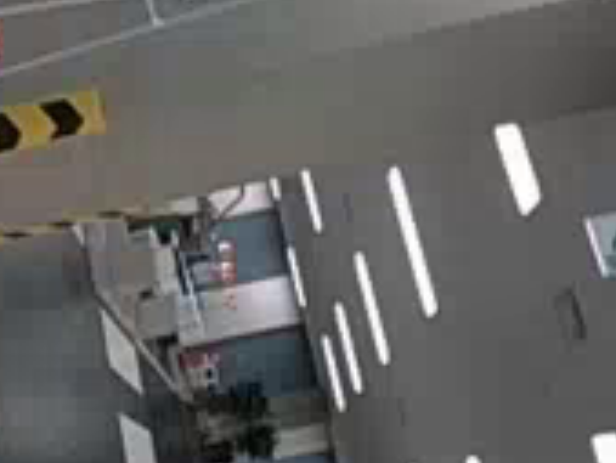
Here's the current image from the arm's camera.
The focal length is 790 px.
What's the z-distance of the point at column 205, row 103 from the camera? Measure in metres. Round it. Leave out the unit.
2.4

depth from camera for the point at column 195, row 114
Measure in metres. Round it. Leave out the unit.
2.4

Depth estimate for the point at column 603, row 1, please. Measure in metres. Round it. Leave out the unit.
2.5

Give me the depth of the point at column 537, row 23. Measure in metres. Round it. Leave out the unit.
2.5

How much distance separates the camera from the point at column 559, row 23? Measure in metres. Round it. Leave out the unit.
2.5

